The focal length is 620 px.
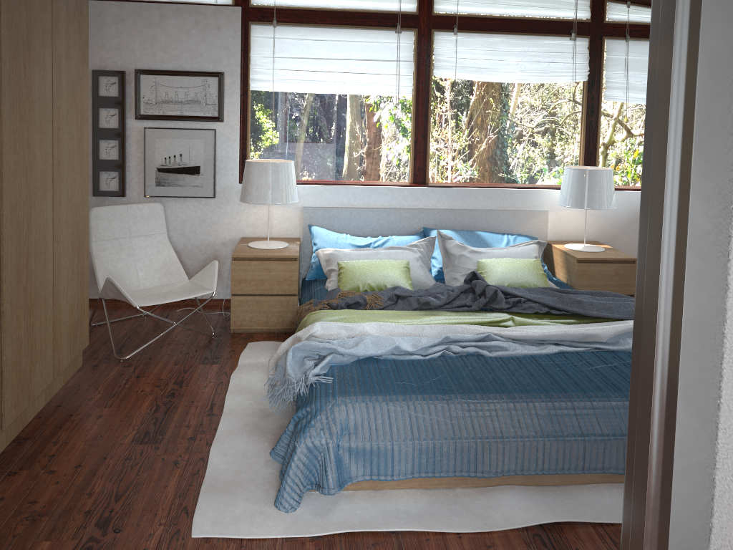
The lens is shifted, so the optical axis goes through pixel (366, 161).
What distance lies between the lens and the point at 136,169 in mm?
4515

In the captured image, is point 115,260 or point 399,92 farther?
point 399,92

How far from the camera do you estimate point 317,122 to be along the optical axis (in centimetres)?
475

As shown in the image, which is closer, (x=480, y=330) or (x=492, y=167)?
(x=480, y=330)

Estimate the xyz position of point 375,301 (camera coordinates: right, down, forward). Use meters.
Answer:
(0.05, 0.78, 3.50)

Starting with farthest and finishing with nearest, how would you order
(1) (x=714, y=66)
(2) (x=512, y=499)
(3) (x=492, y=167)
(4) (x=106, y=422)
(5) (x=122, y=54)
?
(3) (x=492, y=167)
(5) (x=122, y=54)
(4) (x=106, y=422)
(2) (x=512, y=499)
(1) (x=714, y=66)

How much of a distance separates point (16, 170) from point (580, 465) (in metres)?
2.41

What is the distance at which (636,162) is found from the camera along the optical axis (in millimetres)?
4999

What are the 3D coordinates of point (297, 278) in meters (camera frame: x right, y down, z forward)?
(-0.45, 0.75, 4.04)

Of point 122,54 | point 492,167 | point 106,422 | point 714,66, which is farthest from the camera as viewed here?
point 492,167

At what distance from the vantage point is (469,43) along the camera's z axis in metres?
4.79

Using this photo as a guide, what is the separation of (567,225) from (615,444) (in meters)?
2.58

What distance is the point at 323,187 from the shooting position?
465cm

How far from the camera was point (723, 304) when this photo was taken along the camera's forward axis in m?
0.66

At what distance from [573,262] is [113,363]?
2.96 m

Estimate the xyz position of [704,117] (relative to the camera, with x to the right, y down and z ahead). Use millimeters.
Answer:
(345, -45, 639)

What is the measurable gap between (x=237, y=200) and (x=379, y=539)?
113 inches

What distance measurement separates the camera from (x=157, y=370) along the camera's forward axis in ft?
11.2

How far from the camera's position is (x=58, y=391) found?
3.12 meters

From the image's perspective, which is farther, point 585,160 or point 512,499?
point 585,160

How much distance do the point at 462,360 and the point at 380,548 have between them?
1000 mm

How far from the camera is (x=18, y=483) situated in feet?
7.69

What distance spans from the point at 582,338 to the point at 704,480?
2.54 metres
